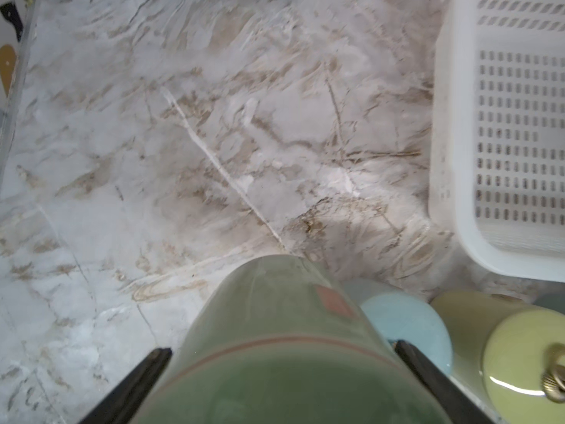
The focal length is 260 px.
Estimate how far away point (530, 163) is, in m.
0.270
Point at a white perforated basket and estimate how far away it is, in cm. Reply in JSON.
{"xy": [544, 164], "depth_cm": 27.0}
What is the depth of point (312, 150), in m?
0.274
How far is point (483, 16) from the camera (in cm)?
25.7
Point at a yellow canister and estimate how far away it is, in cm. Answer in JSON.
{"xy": [526, 359], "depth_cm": 16.7}
